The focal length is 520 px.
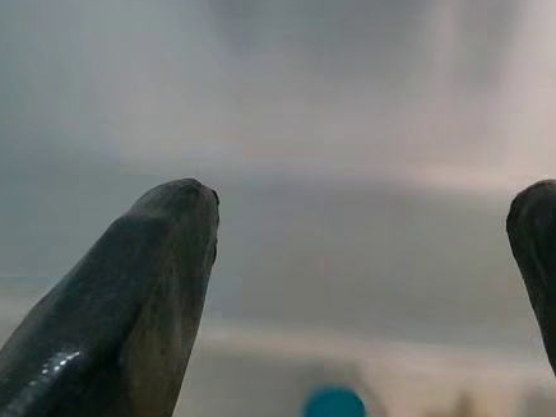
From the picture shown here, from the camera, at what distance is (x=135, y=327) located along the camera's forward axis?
63 millimetres

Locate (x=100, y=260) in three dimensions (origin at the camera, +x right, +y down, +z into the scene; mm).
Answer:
(-23, 7, 69)

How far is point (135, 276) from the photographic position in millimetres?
67

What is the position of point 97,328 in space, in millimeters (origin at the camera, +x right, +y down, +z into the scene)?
(-20, 13, 60)

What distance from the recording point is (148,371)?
0.07 m

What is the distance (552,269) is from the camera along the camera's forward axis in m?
0.08

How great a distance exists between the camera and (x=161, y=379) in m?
0.07

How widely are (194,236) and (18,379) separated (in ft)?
0.11

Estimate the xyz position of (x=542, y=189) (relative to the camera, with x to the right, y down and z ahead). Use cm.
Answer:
(4.6, -0.3, 8.7)

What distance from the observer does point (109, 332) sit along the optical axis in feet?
0.20

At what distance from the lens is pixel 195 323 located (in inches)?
3.59

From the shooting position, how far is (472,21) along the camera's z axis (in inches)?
6.23

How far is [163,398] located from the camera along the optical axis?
75 millimetres
